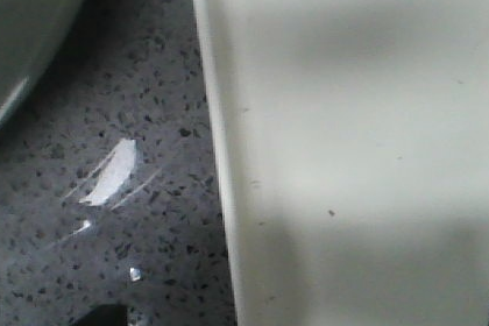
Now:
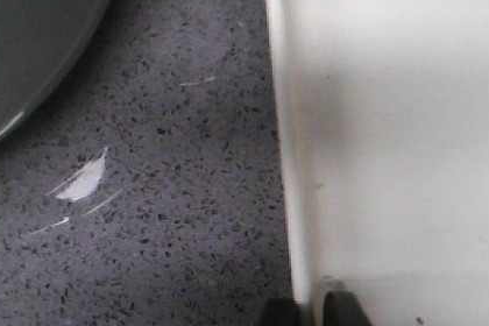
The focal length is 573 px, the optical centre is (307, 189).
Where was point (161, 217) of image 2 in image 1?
[190, 250]
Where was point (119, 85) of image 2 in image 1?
[125, 72]
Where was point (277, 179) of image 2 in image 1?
hidden
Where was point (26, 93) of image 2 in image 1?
out of view
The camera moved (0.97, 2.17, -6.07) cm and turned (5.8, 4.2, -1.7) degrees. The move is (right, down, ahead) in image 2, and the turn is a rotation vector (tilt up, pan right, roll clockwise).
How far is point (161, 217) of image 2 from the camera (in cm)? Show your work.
Match in image 1: (190, 250)
Lens distortion: small
Corrected for the turn = (190, 250) rotated by (-5.8, -4.2, 1.7) degrees = (140, 307)
Disparity in y = 307 - 217 = 90 px
Pixels from centre = 307 - 189 = 118 px
Depth = (focal length * move down - pixels from centre * move ahead) / disparity = (573 * 2.17 - 118 * (-6.07)) / 90 = (1243.41 - (-716.26)) / 90 = 1959.67 / 90 = 21.8 cm
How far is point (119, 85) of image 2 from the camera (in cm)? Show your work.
Match in image 1: (125, 72)
Lens distortion: small
Corrected for the turn = (125, 72) rotated by (-5.8, -4.2, 1.7) degrees = (84, 123)
Disparity in y = 123 - 85 = 38 px
Pixels from centre = 123 - 189 = -66 px
Depth = (focal length * move down - pixels from centre * move ahead) / disparity = (573 * 2.17 - (-66) * (-6.07)) / 38 = (1243.41 - 400.62) / 38 = 842.79 / 38 = 22.2 cm
